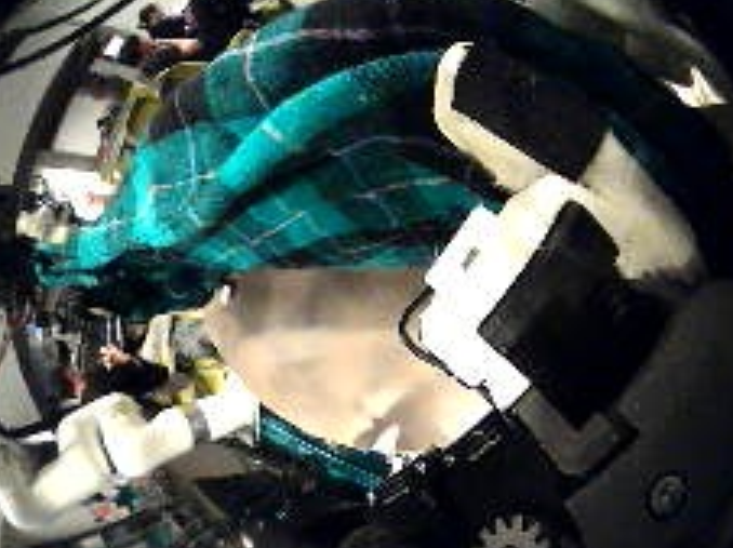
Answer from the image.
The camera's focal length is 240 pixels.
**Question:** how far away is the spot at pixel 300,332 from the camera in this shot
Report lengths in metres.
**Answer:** ~0.356 metres.

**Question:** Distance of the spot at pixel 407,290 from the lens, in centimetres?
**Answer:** ~29.1 centimetres.

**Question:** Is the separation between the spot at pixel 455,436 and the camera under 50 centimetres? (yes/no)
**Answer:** Yes.

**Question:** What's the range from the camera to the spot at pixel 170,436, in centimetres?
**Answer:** ~30.1 centimetres.

